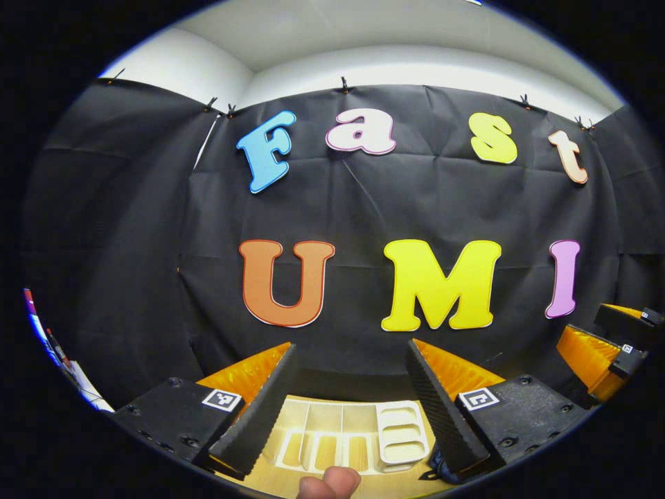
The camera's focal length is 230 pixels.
From this vantage point, how far off is the surface at column 333, row 210? I need it in m.
=> 0.611 m.
please estimate depth for the surface at column 357, row 193
I need it in m.
=> 0.599 m.
Pick the nearer of the surface at column 251, row 201 and the surface at column 386, row 321.
=> The surface at column 386, row 321.
Give me the depth of the surface at column 353, row 362. I need it in m.
=> 0.563 m.
What's the camera's distance to the black cloth wall at column 400, row 201? I need it in m.
=> 0.572 m.
